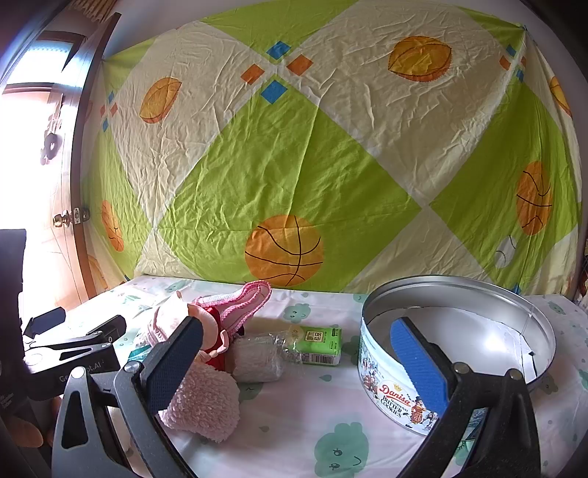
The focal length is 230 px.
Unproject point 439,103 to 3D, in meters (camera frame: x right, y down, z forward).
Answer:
(0.247, -0.259, 0.267)

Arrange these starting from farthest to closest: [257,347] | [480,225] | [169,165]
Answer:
[169,165]
[480,225]
[257,347]

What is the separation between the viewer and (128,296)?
40.6cm

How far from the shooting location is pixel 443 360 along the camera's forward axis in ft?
0.22

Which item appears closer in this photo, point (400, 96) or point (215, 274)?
point (400, 96)

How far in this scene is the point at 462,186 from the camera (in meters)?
0.31

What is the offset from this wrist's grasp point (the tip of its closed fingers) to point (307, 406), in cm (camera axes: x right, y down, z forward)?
(1.0, 11.3, 5.5)

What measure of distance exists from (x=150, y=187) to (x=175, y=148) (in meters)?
0.12

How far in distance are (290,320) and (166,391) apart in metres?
0.29

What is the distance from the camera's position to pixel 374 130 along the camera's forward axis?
1.014ft

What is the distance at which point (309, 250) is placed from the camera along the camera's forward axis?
40.1 centimetres

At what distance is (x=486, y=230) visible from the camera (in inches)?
12.77

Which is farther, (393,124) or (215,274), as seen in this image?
(215,274)

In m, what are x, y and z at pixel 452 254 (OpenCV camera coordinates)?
(0.301, 0.002, 0.359)

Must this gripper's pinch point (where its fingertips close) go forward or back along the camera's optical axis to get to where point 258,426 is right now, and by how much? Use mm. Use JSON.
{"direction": "forward", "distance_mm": 29}

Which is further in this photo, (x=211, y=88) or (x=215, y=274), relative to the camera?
(x=215, y=274)

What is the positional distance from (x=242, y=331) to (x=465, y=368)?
0.853 ft

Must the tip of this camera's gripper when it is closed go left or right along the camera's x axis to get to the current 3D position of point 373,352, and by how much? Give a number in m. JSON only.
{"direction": "right", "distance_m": 0.069}

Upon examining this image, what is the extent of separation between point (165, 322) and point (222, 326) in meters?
0.07

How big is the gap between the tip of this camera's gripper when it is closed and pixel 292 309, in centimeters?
26.4

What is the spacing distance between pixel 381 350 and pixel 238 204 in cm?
33.1

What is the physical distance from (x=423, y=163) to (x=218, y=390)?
0.41 metres

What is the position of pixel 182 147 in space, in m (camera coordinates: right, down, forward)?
(-0.236, -0.219, 0.387)

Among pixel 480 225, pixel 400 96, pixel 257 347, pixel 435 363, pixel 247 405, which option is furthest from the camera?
pixel 480 225

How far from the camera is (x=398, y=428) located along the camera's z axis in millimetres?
143

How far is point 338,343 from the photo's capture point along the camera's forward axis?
246 millimetres

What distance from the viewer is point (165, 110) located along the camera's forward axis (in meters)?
0.37
